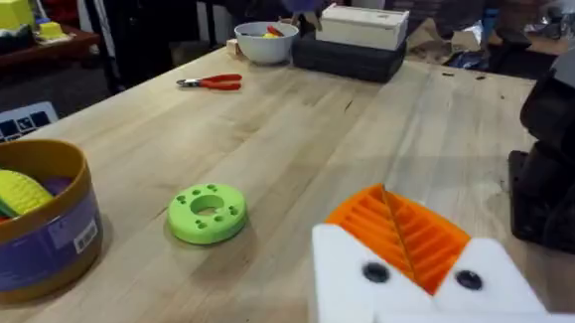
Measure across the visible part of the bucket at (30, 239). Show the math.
True size: about 15.6 cm
Edge pixels: (41, 139), (41, 296)
Size in the image = 296 - 139 = 157 px
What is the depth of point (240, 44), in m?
0.846
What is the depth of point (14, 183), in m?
0.316
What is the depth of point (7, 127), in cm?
132.3
